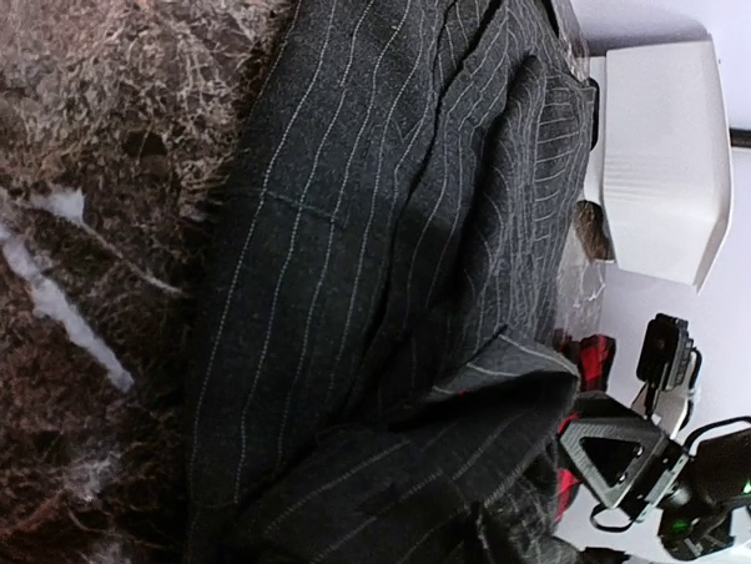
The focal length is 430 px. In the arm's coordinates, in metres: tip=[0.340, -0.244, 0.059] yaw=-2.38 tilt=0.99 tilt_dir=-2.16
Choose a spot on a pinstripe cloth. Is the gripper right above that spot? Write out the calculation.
Pinstripe cloth: pixel (374, 248)
Where the gripper would land: (295, 478)
Offset right in the image ≈ 0.037 m
Offset up in the image ≈ 0.060 m
Image right, in the arm's axes = (cos(yaw), sin(yaw)) = (cos(-2.38), sin(-2.38)) = (-0.724, -0.690)
Image up, in the arm's axes = (-sin(yaw), cos(yaw)) = (0.690, -0.724)
Move = offset right × image right + offset up × image up = 0.037 × (-0.724, -0.690) + 0.060 × (0.690, -0.724) = (0.015, -0.069) m
Target = tip + move = (0.340, -0.244) + (0.015, -0.069) = (0.355, -0.313) m
Distance to move = √(0.015² + (-0.069)²) = 0.071 m
Lined up (within 0.02 m)? 0.071 ≥ 0.02, so no
